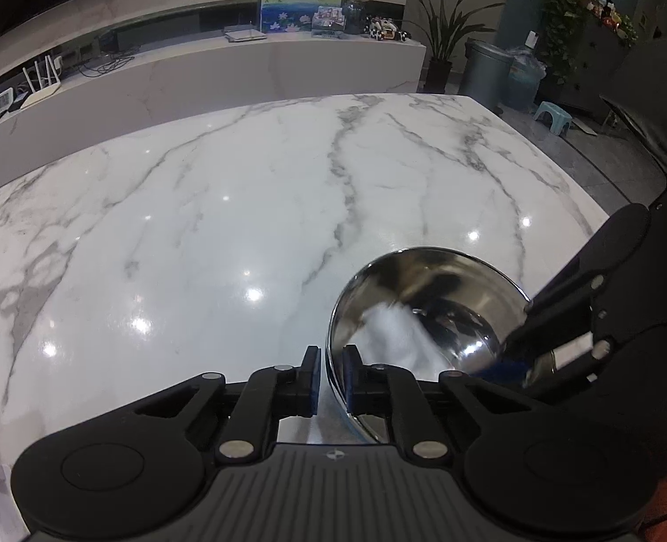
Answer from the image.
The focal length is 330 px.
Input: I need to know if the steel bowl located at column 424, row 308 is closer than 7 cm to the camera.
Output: No.
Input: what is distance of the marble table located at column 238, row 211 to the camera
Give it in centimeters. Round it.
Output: 29
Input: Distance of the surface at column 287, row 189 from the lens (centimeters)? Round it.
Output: 32
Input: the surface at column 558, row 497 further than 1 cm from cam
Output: Yes.
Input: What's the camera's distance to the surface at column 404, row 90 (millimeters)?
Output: 1427
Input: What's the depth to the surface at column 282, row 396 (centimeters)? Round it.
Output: 10
